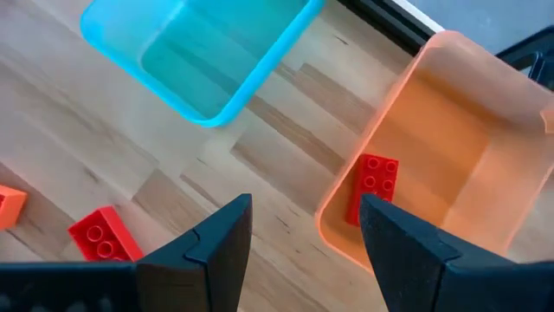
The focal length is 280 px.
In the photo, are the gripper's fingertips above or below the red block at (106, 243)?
Above.
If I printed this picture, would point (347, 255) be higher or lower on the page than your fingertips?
Lower.
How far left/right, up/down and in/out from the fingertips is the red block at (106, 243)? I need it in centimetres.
Left 16.0 cm; down 9.6 cm; forward 9.9 cm.
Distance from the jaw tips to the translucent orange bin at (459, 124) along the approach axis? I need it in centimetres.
17.0 cm.
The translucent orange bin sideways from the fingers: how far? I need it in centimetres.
Right 16.1 cm.
